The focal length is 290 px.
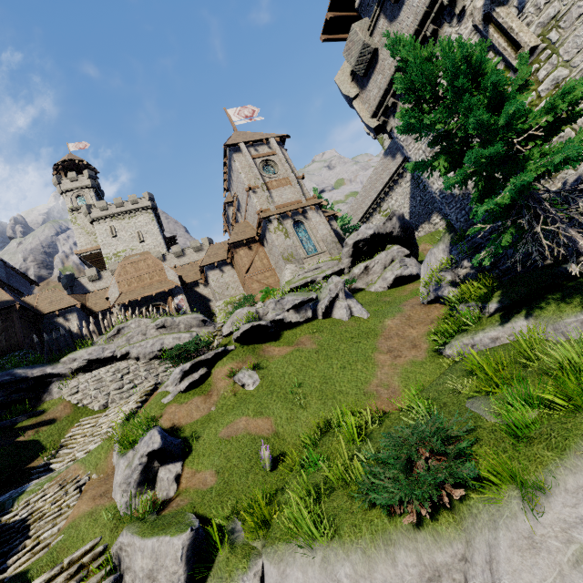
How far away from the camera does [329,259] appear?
26.9 m

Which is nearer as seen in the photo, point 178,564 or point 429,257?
point 178,564

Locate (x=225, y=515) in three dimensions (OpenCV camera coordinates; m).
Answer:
(-1.60, 5.42, 7.06)

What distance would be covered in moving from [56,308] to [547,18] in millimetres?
34740

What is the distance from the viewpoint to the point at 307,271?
2436 cm

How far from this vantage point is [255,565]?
577 cm

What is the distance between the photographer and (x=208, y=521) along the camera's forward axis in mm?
7324

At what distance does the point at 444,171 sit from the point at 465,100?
3.33 metres

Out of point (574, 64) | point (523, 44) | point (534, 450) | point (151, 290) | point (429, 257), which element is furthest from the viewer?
point (151, 290)

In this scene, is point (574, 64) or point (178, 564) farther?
point (574, 64)

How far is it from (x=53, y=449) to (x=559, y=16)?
987 inches

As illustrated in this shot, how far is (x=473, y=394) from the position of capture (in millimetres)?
6844

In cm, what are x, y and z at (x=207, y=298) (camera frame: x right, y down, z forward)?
(-936, 76, 3238)

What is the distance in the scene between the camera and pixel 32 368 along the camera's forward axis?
16594mm

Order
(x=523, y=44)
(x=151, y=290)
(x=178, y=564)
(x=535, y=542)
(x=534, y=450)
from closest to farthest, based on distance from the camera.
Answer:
1. (x=535, y=542)
2. (x=534, y=450)
3. (x=178, y=564)
4. (x=523, y=44)
5. (x=151, y=290)

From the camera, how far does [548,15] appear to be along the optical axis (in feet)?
28.7

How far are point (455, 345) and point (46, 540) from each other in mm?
13352

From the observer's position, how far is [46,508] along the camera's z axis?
9.02 m

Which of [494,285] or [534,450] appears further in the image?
[494,285]

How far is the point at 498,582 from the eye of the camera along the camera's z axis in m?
3.68

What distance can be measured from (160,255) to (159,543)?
4361 centimetres

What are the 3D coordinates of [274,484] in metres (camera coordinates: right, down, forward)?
(-0.47, 5.33, 8.07)

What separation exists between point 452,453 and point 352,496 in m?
2.31
